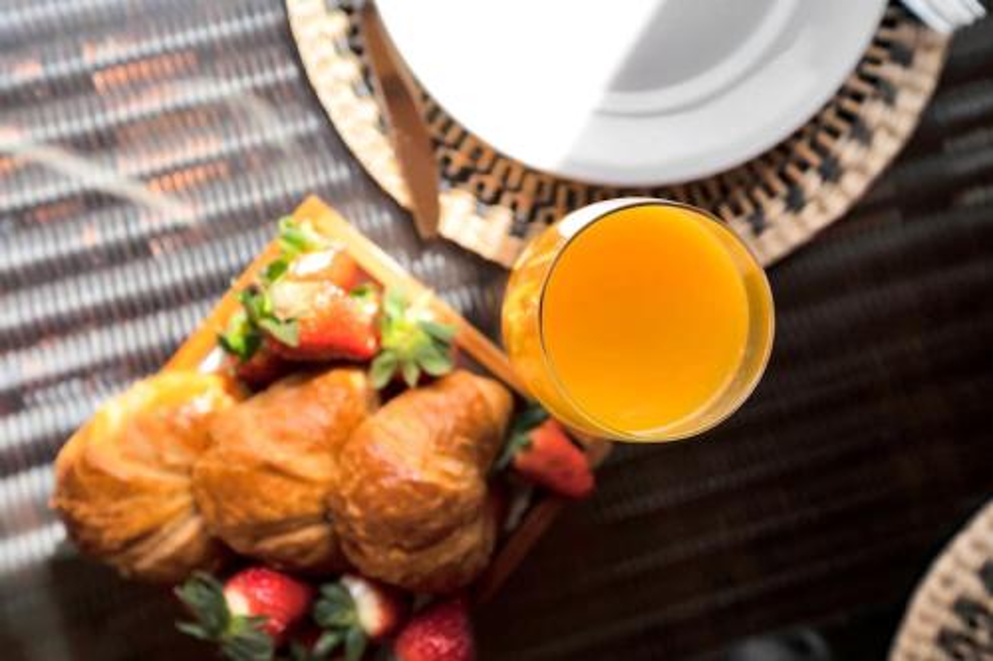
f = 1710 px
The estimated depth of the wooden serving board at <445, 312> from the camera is 61.3 cm.
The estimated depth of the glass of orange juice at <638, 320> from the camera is 58.9 cm.
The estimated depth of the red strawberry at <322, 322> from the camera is 57.8 cm.
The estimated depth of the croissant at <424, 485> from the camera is 56.7 cm.
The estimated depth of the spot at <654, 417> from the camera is 58.7 cm.
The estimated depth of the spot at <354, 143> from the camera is 62.0 cm.
